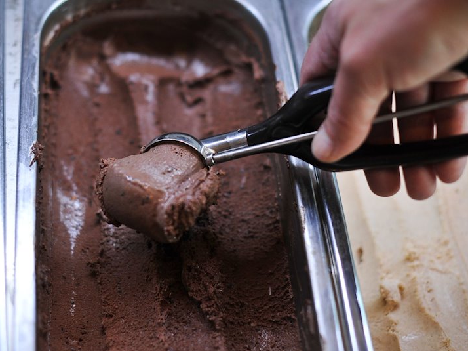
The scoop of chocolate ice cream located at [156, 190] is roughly 0.062 metres across.
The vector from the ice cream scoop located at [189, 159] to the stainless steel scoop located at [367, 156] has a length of 0.093 metres.
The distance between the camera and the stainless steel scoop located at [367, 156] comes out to 0.320 metres.
